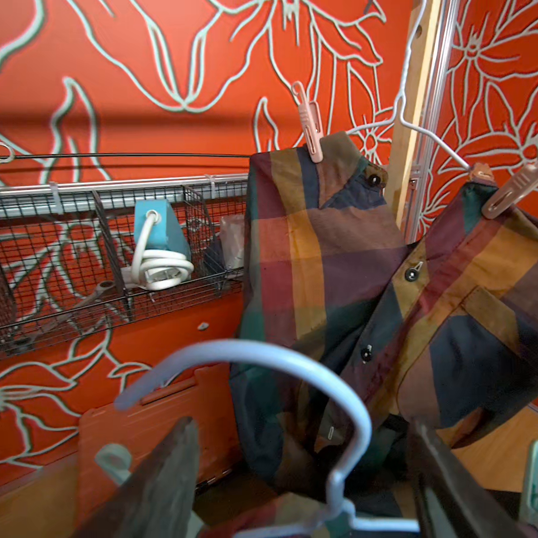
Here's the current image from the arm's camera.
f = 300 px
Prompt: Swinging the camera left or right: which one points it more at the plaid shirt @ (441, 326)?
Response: right

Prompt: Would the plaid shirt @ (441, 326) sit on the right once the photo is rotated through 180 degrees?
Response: no

